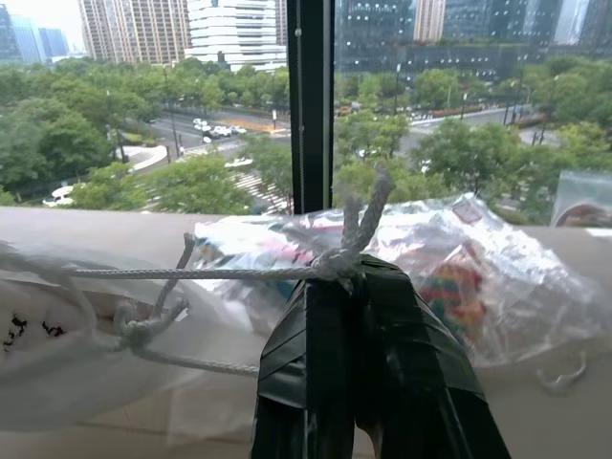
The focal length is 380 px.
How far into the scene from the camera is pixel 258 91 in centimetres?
83.2

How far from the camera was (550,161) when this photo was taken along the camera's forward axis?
34.34 inches

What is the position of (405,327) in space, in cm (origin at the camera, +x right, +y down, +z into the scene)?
(1.8, 1.7, 6.5)

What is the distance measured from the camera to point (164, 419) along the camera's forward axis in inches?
10.83

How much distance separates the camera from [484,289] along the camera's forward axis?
0.34 metres

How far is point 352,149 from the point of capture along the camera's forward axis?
887 millimetres

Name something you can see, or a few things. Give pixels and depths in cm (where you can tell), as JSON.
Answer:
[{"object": "clear plastic bag", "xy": [479, 278]}, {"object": "knot", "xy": [337, 260], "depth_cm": 8.3}]

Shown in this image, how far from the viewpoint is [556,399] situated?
278 mm

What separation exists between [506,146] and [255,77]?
594 mm

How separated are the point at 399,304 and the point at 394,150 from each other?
33.89 inches

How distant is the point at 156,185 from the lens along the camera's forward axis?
964 millimetres

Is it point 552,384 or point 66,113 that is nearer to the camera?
point 552,384

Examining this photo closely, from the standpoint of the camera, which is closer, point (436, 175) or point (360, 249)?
point (360, 249)

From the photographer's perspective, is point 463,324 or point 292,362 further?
point 463,324

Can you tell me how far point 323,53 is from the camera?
0.70 m

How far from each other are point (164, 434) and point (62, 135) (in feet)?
3.01

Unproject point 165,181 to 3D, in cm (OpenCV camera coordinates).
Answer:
(-34.8, -12.7, 95.9)

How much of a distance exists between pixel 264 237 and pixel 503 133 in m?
0.71
